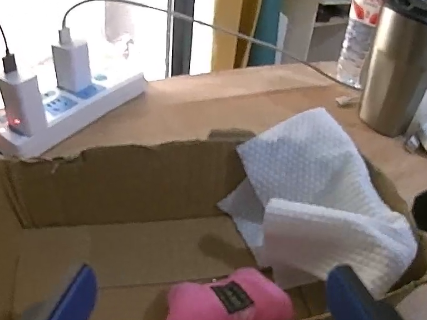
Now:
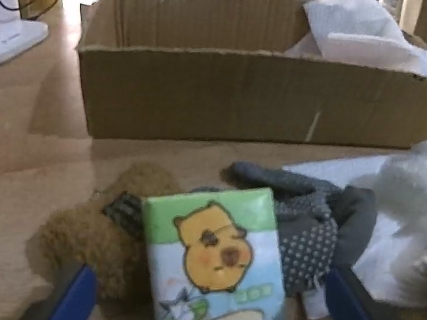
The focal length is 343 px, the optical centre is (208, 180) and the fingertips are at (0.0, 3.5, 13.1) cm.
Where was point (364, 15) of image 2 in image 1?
[319, 148]
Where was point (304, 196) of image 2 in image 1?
out of view
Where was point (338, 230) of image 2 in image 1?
out of view
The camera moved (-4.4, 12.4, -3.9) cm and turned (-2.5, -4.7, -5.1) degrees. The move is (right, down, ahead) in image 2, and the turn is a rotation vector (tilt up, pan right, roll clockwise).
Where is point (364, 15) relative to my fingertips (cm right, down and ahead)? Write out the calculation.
Match in image 1: (319, 148)
Lens distortion: too large to triangulate
Depth ≈ 25.8 cm
Right of the camera ≈ 14.0 cm
Down from the camera ≈ -14.8 cm
From the fingertips = (right, down, depth) − fingertips = (14.0, -14.8, 25.8) − (0.0, 3.5, 13.1) = (14.0, -18.3, 12.7) cm
Would closing now pinch that exact spot? no
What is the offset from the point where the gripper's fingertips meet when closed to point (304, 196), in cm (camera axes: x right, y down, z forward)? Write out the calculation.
Match in image 1: out of view, so can't triangulate
Depth ≈ 17.0 cm
Right of the camera = (x − centre x) × depth / focal length = (304 − 208) × 17.0 / 343 = 4.8 cm
Down from the camera = (y − centre y) × depth / focal length = (196 − 180) × 17.0 / 343 = 0.8 cm
From the fingertips = (right, down, depth) − fingertips = (4.8, 0.8, 17.0) − (0.0, 3.5, 13.1) = (4.8, -2.7, 3.9) cm
Would closing now pinch that exact spot? no
